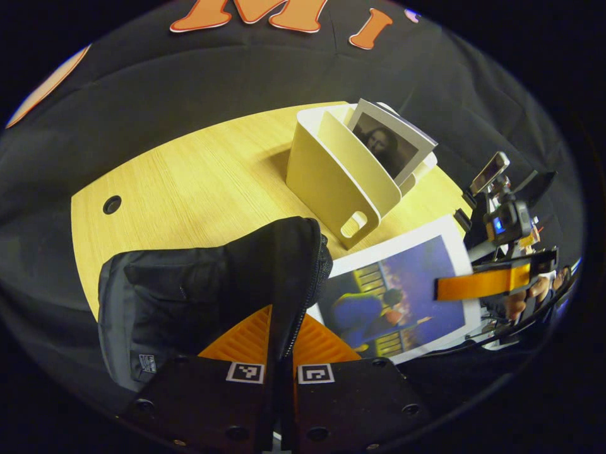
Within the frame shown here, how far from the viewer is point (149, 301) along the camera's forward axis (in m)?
0.215

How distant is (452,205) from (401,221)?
0.296 m

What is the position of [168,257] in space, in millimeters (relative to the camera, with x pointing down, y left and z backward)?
(52, 200, -250)

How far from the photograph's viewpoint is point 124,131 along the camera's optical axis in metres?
0.283

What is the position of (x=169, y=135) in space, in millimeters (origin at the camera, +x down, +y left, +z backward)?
(-294, 361, -416)

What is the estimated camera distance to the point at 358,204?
308 millimetres

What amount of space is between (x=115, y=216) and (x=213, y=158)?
29.4 centimetres

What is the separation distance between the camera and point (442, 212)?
0.524m

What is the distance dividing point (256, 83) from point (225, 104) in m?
0.114

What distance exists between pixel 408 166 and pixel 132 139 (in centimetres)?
63.2

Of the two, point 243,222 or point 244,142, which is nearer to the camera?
point 243,222

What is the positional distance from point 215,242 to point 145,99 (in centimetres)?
41.7

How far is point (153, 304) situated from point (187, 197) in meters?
0.264

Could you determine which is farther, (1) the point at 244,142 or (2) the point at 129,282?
(1) the point at 244,142

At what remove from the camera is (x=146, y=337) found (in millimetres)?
178

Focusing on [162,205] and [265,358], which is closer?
[265,358]

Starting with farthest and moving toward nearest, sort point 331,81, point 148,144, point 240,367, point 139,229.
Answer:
point 331,81 > point 148,144 > point 139,229 > point 240,367

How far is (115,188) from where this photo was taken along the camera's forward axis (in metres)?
0.341

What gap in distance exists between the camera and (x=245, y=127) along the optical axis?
0.520 metres

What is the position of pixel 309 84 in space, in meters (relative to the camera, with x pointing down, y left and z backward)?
(-0.564, -0.043, -0.540)

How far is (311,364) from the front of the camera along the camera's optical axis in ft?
0.232

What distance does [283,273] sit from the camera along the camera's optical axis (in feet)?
0.460

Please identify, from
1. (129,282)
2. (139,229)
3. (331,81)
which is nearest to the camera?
(129,282)
